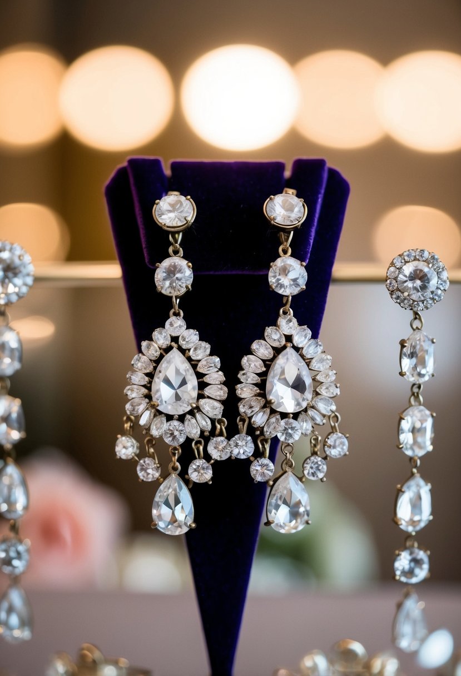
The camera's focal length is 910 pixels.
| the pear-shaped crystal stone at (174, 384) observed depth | 18.6 centimetres. |
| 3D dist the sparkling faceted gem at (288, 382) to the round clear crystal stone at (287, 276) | 2.2 centimetres. |
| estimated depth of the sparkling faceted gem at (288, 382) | 18.6 centimetres. |
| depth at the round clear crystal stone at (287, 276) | 18.4 centimetres. |
